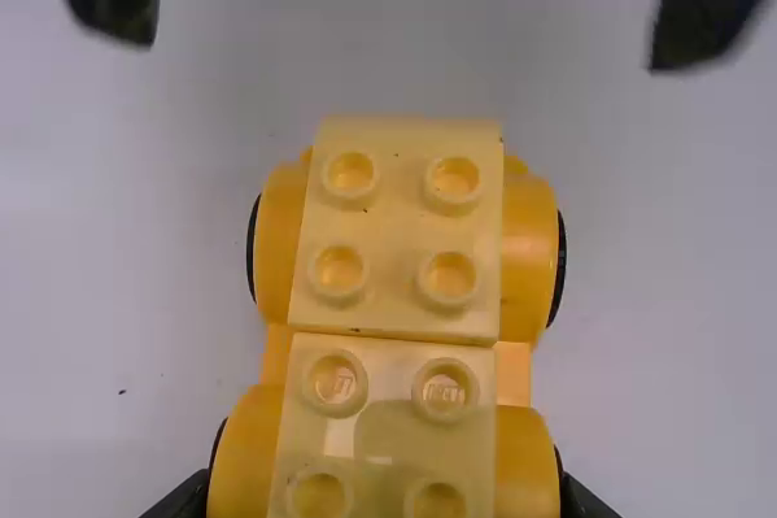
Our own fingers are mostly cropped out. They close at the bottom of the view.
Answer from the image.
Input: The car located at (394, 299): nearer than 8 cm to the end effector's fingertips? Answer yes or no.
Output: yes
